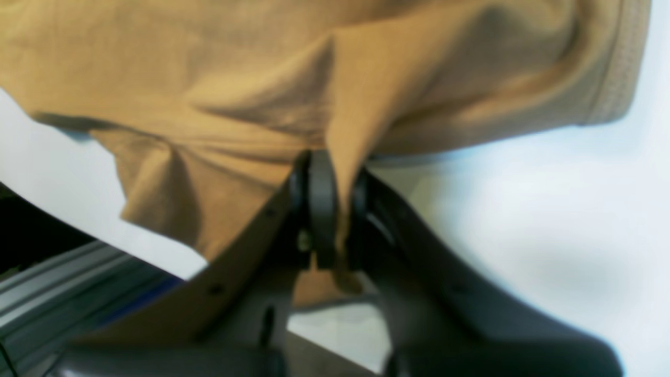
distance camera the T-shirt located at (314,68)
I need it in centimeters. Digits only.
Answer: 11.5
What's the z-distance of pixel (467,60) from the camera (centimeters)? Digits only.
Answer: 9.4
How far do you reckon the T-shirt located at (314,68) is from pixel (337,219) (centimeters)? Digits only.
Answer: 6.3
Give the depth of pixel (162,174) relative to the camera. I need it in centimeters. Digits only.
Answer: 13.6
What depth would a depth sensor at the camera report for pixel (318,181) (centimeters)? Digits only.
Answer: 8.9
